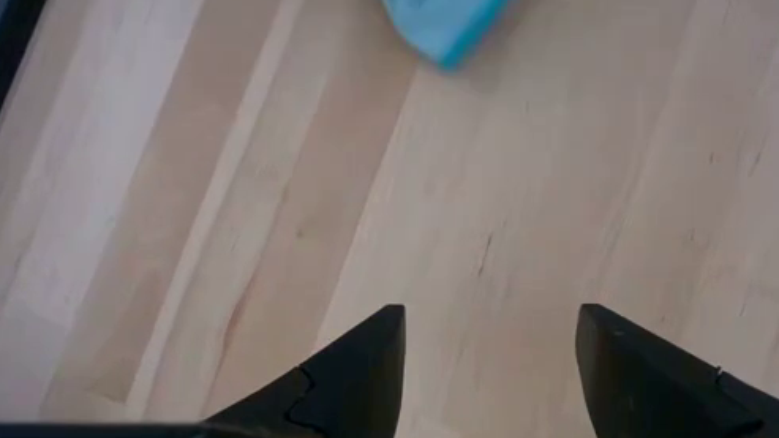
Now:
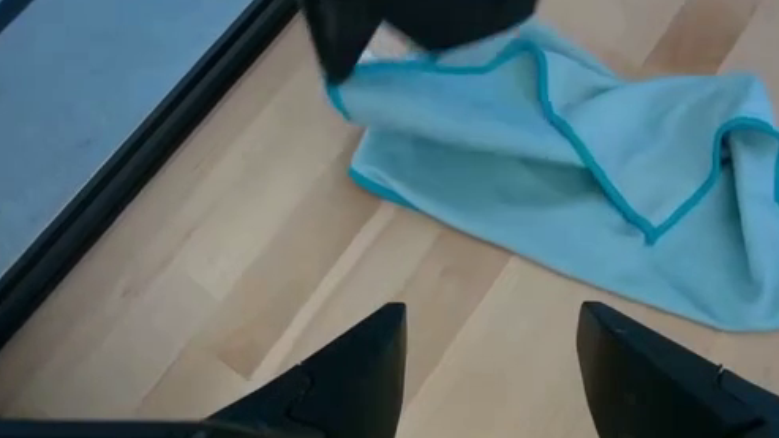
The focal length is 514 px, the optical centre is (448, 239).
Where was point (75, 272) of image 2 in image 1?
out of view
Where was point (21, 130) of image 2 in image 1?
out of view
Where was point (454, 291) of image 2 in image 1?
[316, 248]
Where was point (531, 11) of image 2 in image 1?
moved
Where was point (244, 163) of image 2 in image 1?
[53, 169]
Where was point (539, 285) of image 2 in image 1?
[409, 215]
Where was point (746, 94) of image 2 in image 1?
out of view
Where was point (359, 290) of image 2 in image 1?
[214, 275]
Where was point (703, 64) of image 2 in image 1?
out of view
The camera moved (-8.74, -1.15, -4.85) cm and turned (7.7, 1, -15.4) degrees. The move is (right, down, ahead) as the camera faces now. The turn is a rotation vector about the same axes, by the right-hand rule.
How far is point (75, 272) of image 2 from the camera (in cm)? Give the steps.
In image 1: out of view, so can't triangulate
Depth ~ 34.5 cm
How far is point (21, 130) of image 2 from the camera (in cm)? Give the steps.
In image 1: out of view, so can't triangulate
Depth ~ 86.7 cm
